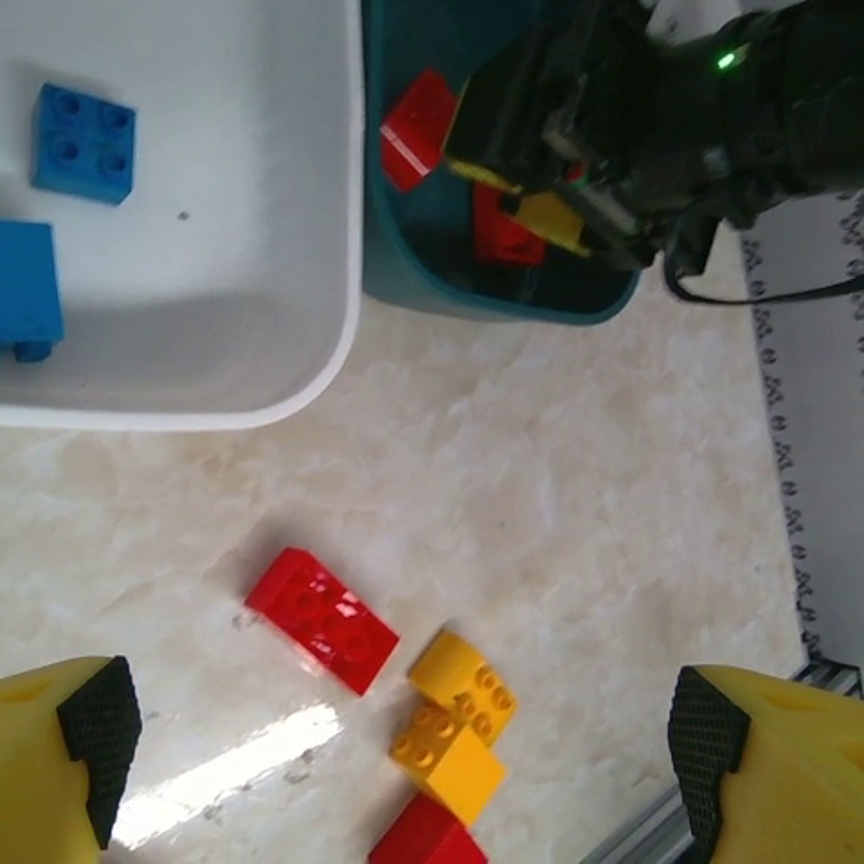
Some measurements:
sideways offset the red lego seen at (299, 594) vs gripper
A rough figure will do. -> 4 centimetres left
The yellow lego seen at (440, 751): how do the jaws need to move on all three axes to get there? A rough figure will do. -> 2 centimetres right / 20 centimetres down / 16 centimetres forward
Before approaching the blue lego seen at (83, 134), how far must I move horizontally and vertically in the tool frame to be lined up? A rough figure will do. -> 11 centimetres left / 6 centimetres up
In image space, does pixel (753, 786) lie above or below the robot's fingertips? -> below
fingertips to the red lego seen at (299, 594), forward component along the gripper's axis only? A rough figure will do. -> ~16 centimetres
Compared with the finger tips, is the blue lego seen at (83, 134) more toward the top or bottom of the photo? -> top
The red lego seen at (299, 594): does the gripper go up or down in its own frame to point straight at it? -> down
